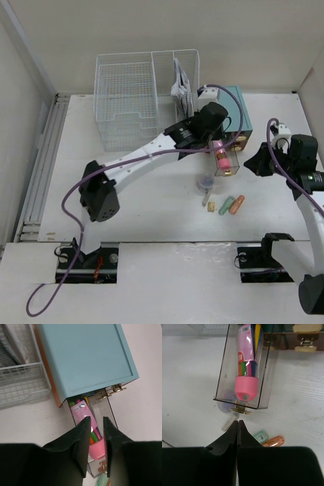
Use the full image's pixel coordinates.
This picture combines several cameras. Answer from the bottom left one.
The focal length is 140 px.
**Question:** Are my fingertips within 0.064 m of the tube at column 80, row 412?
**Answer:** no

